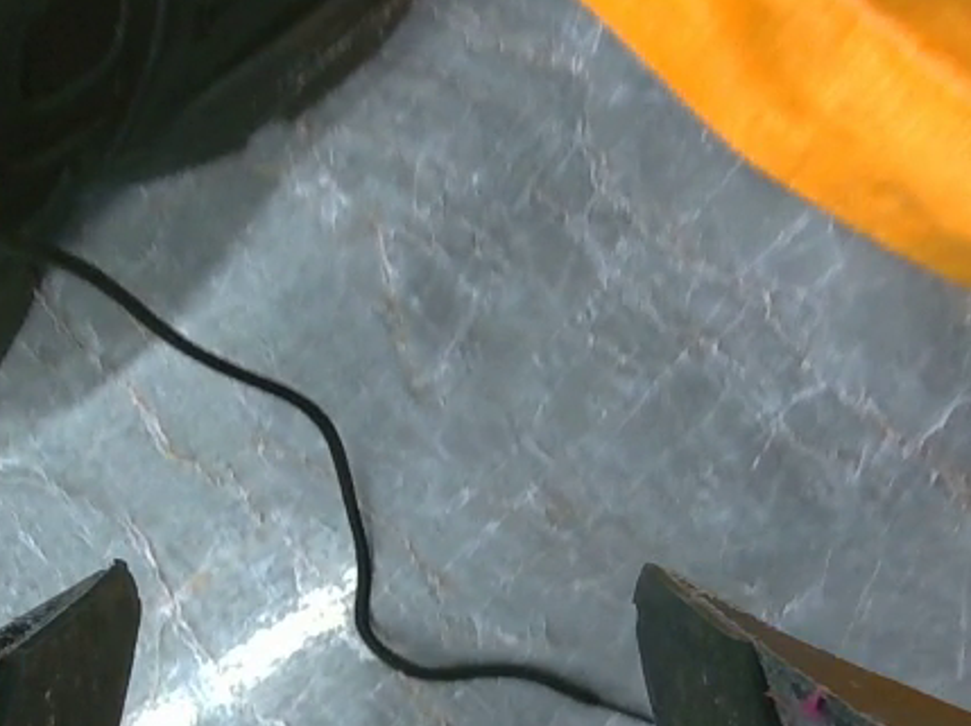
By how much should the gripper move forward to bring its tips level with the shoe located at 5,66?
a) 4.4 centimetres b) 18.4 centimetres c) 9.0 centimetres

c

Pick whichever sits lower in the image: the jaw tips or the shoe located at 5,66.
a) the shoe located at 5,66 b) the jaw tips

b

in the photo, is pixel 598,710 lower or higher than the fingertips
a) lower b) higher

a

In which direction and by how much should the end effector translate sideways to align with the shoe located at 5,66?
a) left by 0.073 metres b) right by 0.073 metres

a

